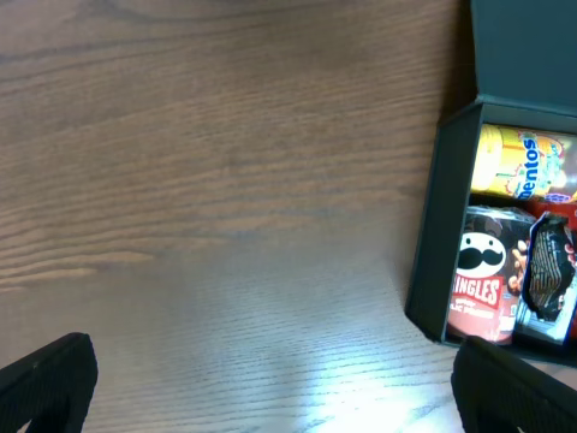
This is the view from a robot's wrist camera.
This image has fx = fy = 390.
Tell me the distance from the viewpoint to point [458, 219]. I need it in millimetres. approximately 286 millimetres
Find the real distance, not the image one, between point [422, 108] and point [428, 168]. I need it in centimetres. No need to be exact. approximately 6 centimetres
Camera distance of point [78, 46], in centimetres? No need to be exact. approximately 37 centimetres
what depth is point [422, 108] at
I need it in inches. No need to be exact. approximately 14 inches
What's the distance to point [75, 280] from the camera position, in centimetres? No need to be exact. approximately 37 centimetres
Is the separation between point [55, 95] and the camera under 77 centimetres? yes
